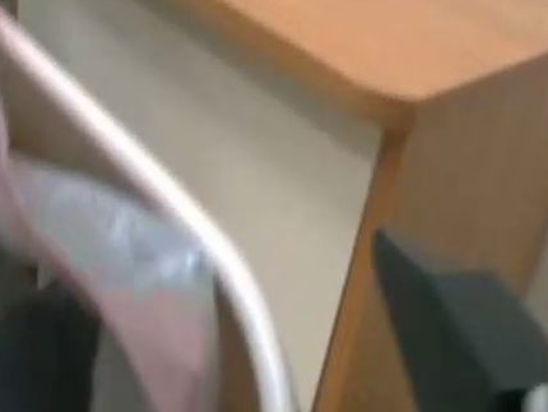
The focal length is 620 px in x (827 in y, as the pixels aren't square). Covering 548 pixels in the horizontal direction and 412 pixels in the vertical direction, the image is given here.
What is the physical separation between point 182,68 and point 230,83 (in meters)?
0.042

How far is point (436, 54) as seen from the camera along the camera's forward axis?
35.6 centimetres

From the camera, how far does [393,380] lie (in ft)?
1.406

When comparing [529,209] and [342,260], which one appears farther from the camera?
[529,209]

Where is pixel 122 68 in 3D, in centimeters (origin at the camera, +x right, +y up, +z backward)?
(-11.0, 7.5, -43.9)

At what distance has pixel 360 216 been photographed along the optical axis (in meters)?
0.329

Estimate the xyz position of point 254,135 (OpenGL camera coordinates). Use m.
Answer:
(-0.013, 0.031, -0.367)

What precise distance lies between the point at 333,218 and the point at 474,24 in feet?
0.516

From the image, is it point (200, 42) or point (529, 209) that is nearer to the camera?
point (200, 42)

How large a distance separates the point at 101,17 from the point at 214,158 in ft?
0.430

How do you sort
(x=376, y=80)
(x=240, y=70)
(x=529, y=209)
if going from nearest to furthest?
(x=376, y=80) → (x=240, y=70) → (x=529, y=209)

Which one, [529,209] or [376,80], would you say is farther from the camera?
[529,209]

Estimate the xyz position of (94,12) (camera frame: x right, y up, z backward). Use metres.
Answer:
(-0.134, 0.108, -0.450)

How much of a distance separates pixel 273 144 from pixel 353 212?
0.191 feet

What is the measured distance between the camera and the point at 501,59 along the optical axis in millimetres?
379

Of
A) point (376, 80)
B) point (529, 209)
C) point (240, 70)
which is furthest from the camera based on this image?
point (529, 209)

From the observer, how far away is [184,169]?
0.414 m

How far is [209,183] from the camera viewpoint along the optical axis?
400 mm

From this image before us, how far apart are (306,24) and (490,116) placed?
0.117 metres

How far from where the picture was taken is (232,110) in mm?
375

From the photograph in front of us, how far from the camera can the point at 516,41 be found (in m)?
0.417

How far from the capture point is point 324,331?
36.0cm

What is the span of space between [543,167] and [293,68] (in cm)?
27.6
